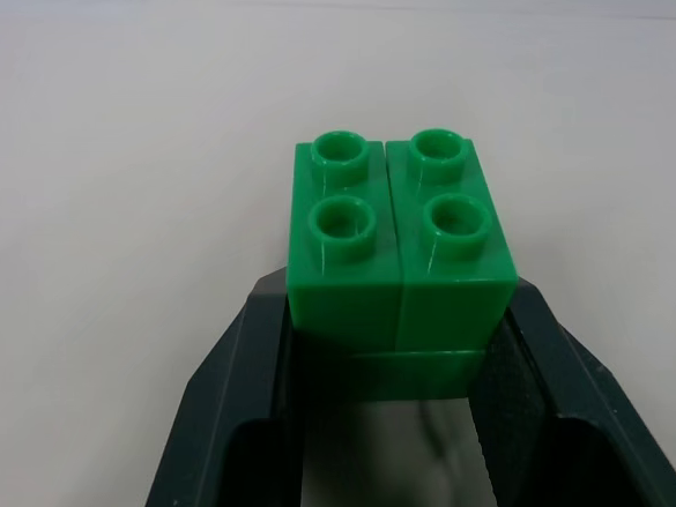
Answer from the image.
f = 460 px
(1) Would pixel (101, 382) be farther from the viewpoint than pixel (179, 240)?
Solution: no
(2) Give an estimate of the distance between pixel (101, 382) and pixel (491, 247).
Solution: 3.1 in
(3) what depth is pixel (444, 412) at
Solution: 3.3 in
